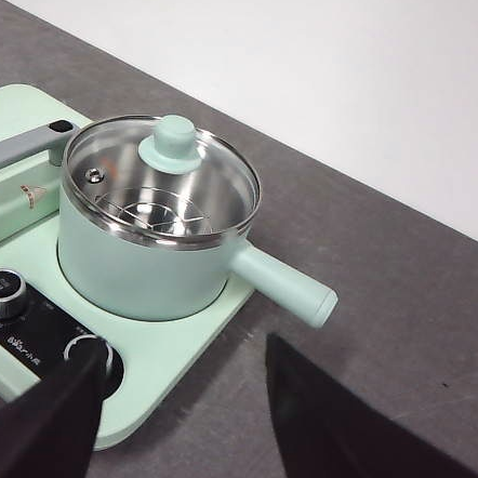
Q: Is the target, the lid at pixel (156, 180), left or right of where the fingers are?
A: Left
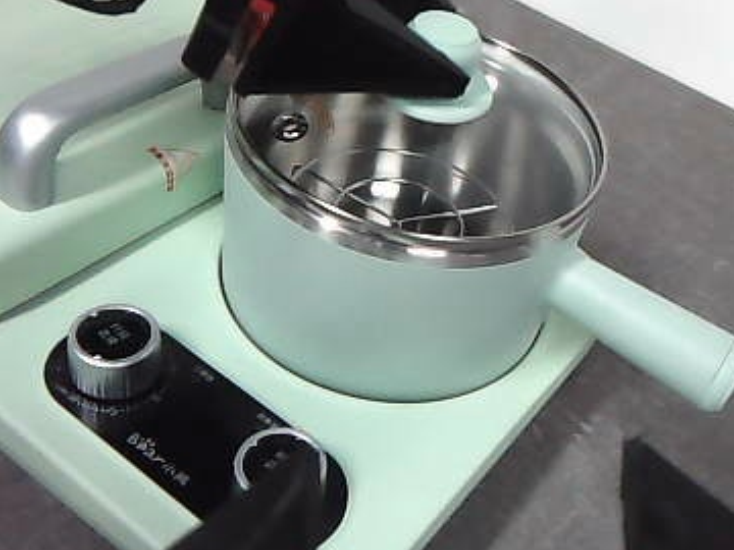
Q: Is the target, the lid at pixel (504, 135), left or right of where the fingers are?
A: Right
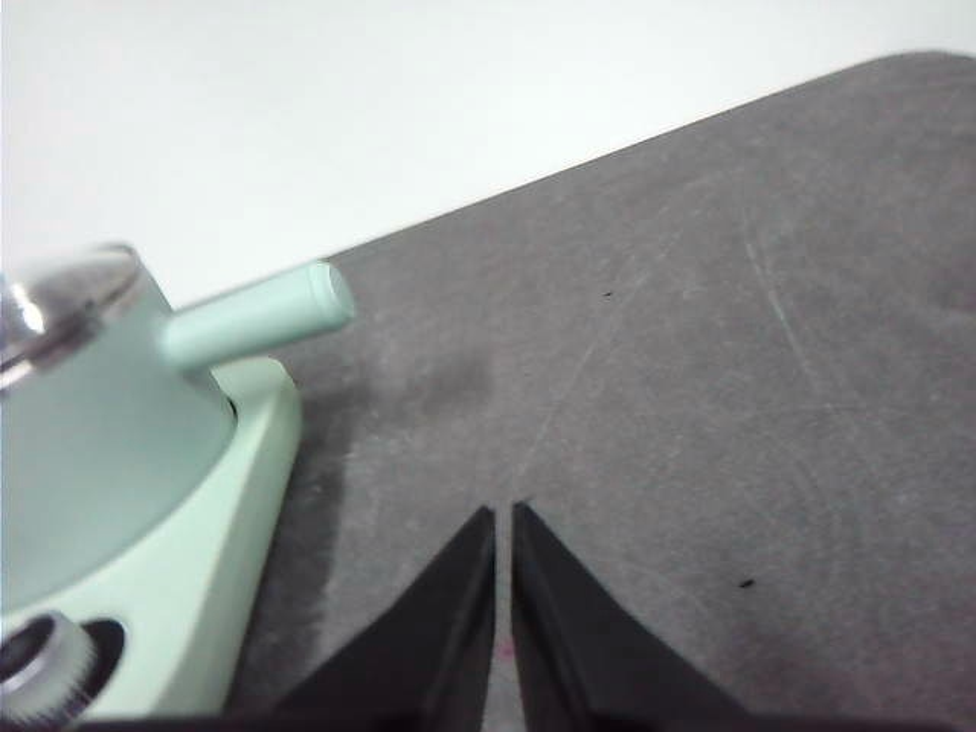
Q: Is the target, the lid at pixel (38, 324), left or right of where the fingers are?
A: Left
